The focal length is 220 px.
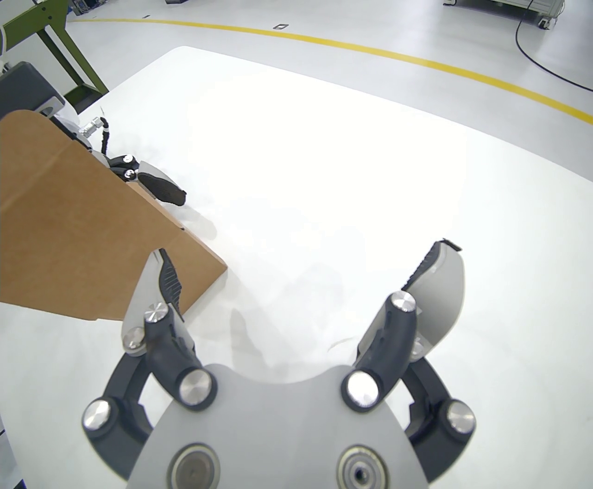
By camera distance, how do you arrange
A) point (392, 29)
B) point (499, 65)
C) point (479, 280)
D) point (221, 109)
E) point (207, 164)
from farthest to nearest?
point (392, 29) → point (499, 65) → point (221, 109) → point (207, 164) → point (479, 280)

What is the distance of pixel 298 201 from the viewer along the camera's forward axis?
256mm

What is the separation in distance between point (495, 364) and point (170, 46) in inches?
125.58

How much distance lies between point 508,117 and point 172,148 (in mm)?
1620

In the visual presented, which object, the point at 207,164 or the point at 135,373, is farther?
the point at 207,164

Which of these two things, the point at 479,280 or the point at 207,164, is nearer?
the point at 479,280

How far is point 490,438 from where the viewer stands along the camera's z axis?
137mm

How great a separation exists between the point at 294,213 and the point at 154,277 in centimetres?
17.4

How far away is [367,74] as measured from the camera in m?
1.406

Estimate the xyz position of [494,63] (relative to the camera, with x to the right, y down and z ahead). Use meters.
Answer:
(1.401, -1.166, 1.286)

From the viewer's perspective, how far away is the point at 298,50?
5.585 feet

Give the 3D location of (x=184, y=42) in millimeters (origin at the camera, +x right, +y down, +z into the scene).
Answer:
(-1027, -2023, 2169)

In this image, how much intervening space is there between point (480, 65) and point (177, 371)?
7.078ft

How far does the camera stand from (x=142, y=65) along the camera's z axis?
6.781ft

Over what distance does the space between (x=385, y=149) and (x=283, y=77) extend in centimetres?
22.9

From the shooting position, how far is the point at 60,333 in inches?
9.26

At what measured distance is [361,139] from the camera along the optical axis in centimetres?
28.0

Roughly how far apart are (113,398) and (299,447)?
6.1cm

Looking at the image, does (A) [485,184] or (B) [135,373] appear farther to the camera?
(A) [485,184]

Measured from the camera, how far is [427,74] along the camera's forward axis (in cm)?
131.4

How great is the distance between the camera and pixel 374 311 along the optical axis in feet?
0.629

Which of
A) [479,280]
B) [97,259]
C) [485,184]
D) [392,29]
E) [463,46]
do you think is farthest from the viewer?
[392,29]

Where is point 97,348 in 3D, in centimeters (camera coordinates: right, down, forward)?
(-19.2, 11.3, 22.1)
